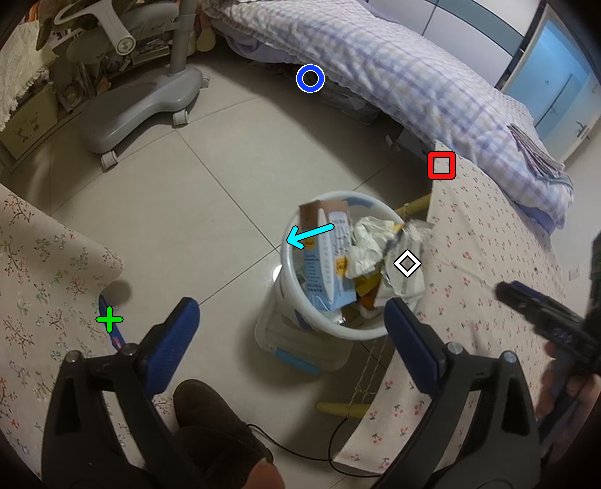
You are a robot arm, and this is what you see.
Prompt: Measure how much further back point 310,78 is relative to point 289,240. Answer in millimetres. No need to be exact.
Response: 685 millimeters

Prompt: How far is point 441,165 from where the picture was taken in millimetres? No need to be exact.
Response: 372 millimeters

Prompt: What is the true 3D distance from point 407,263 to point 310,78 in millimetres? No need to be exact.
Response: 1063 millimeters

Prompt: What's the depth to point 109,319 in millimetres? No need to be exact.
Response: 390 millimeters

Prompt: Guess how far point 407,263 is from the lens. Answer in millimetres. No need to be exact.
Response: 229 millimeters

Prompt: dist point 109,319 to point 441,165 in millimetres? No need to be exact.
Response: 797 millimeters

